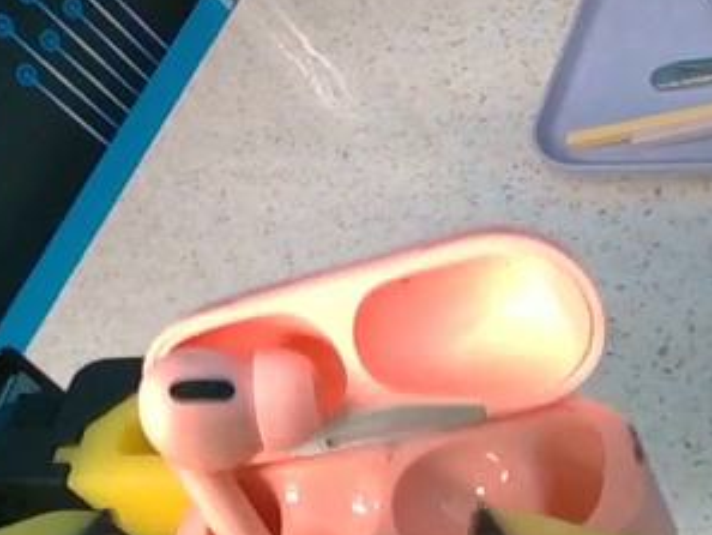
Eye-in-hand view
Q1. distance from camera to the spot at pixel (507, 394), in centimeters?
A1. about 11.4 centimeters

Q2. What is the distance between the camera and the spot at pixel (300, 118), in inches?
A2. about 25.5 inches

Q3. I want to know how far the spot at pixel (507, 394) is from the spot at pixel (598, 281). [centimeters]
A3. about 33.9 centimeters

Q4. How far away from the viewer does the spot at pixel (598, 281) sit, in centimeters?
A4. about 43.9 centimeters

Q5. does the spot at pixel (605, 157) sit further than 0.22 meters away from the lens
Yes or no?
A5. yes

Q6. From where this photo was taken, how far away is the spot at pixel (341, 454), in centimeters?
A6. about 12.0 centimeters

